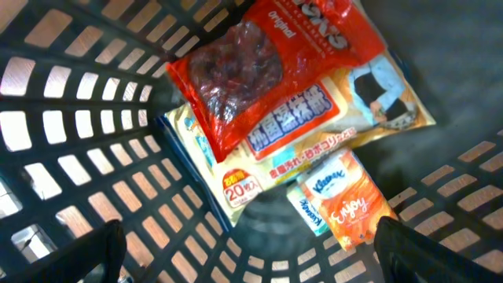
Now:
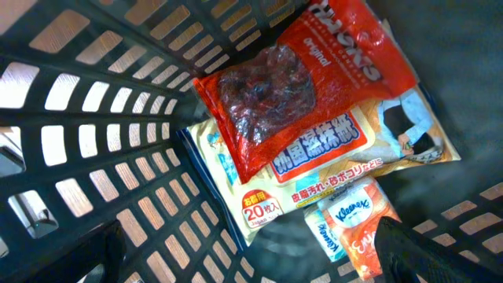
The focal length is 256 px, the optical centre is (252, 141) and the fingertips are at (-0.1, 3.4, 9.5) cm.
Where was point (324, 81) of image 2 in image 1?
[290, 53]
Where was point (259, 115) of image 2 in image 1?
[229, 93]
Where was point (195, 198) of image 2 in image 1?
[176, 182]
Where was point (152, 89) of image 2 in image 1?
[121, 74]
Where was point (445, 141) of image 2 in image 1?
[418, 106]
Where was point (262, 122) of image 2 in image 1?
[232, 99]
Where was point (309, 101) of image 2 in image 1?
[277, 74]
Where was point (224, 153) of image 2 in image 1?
[201, 135]
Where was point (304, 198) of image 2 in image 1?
[282, 173]
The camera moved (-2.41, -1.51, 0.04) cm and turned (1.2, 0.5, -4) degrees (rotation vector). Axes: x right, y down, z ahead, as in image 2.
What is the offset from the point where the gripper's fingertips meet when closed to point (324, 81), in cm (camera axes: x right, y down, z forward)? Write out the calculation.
In image 1: (290, 53)
Lens distortion: small
Corrected for the turn = (290, 53) rotated by (-1.2, -0.5, 4) degrees = (293, 62)
Parallax in x = 293 − 324 = -31 px
Pixels from centre = 293 − 252 = 41 px
Depth = (focal length × move right − pixels from centre × move ahead) / parallax = (256 × (-2.41) − 41 × 0.04) / (-31) = (-616.96 − 1.64) / (-31) = -618.6 / (-31) = 20.0 cm
Right of the camera = (x − centre x) × depth / focal length = (324 − 252) × 20.0 / 256 = 5.6 cm
Down from the camera = (y − centre y) × depth / focal length = (81 − 141) × 20.0 / 256 = -4.7 cm
From the fingertips = (right, down, depth) − fingertips = (5.6, -4.7, 20.0) − (-0.1, 3.4, 9.5) = (5.7, -8.1, 10.5) cm
Between the fingers? no
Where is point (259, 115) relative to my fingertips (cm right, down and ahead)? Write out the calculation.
In image 1: (229, 93)
Lens distortion: small
Corrected for the turn = (229, 93) rotated by (-1.2, -0.5, 4) degrees = (230, 97)
Parallax in x = 230 − 259 = -29 px
Pixels from centre = 230 − 252 = -22 px
Depth = (focal length × move right − pixels from centre × move ahead) / parallax = (256 × (-2.41) − (-22) × 0.04) / (-29) = (-616.96 − (-0.88)) / (-29) = -616.08 / (-29) = 21.2 cm
Right of the camera = (x − centre x) × depth / focal length = (259 − 252) × 21.2 / 256 = 0.6 cm
Down from the camera = (y − centre y) × depth / focal length = (115 − 141) × 21.2 / 256 = -2.2 cm
From the fingertips = (right, down, depth) − fingertips = (0.6, -2.2, 21.2) − (-0.1, 3.4, 9.5) = (0.7, -5.6, 11.7) cm
Between the fingers? no
